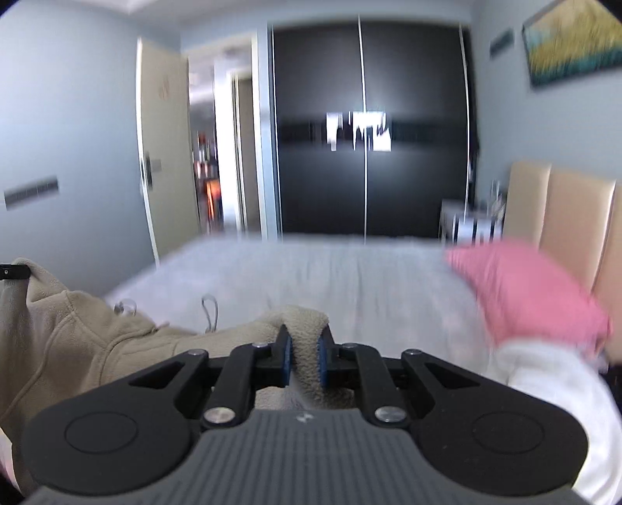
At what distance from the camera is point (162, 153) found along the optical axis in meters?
2.075

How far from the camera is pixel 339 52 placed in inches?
78.31

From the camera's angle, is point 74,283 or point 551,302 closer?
point 551,302

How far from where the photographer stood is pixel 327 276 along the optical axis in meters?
1.213

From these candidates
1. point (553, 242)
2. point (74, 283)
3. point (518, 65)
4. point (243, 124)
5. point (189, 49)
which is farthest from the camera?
point (243, 124)

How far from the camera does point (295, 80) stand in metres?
2.167

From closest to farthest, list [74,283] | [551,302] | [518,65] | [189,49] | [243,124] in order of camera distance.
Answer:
[551,302] < [518,65] < [74,283] < [189,49] < [243,124]

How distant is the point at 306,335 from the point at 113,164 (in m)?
2.211

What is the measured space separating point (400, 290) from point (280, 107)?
198.9 cm

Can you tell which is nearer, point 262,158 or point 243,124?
point 262,158

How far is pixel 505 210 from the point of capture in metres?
1.412

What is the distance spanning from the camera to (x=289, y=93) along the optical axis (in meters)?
2.221

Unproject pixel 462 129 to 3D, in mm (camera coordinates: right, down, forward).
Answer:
(1294, -1096, 2005)

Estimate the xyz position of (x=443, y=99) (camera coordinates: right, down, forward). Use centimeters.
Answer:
(112.8, -133.8, 195.0)

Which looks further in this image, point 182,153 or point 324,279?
point 182,153

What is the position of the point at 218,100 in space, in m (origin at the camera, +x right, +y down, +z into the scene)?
(-1.166, -2.092, 3.259)

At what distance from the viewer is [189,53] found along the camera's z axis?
6.991 feet

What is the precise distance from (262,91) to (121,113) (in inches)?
47.73

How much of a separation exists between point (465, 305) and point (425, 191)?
1591 mm

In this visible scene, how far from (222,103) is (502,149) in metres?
3.240

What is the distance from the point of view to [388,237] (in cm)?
247.9

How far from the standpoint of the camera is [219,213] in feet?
13.042

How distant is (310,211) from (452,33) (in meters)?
2.139
